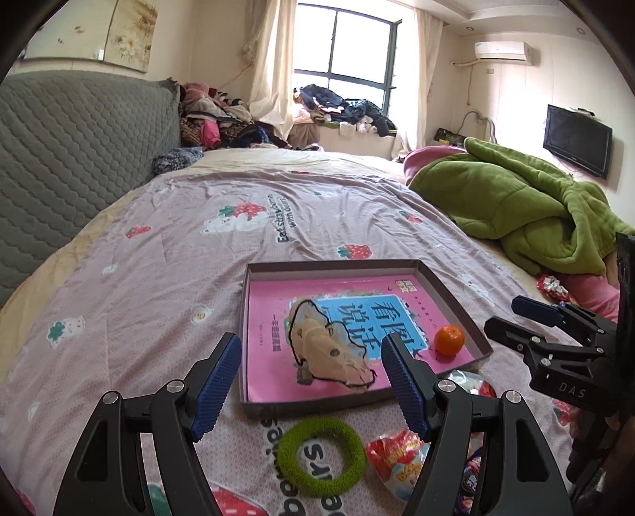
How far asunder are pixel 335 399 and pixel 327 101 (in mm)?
3233

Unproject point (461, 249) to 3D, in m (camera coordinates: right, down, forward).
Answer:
(0.370, -0.058, 0.533)

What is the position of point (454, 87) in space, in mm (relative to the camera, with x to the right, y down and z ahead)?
(1862, -2457, 2140)

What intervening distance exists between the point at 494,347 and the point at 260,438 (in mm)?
335

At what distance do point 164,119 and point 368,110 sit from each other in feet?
7.64

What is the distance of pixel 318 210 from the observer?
61.3 centimetres

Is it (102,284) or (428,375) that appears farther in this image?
(102,284)

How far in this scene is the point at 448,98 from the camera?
224.7 cm

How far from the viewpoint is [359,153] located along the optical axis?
105.32 inches

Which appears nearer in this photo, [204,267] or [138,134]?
[204,267]

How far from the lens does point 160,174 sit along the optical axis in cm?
96.0

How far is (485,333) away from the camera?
153 mm

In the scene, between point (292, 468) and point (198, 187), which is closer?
point (292, 468)

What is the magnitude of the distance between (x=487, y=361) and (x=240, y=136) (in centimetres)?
194.2

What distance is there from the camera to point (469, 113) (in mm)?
2261

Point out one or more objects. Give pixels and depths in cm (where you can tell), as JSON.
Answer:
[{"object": "green ring", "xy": [320, 457]}, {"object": "bed", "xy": [167, 254], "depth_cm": 39.8}]

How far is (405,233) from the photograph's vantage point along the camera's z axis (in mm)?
563

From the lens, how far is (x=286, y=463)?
0.494 feet
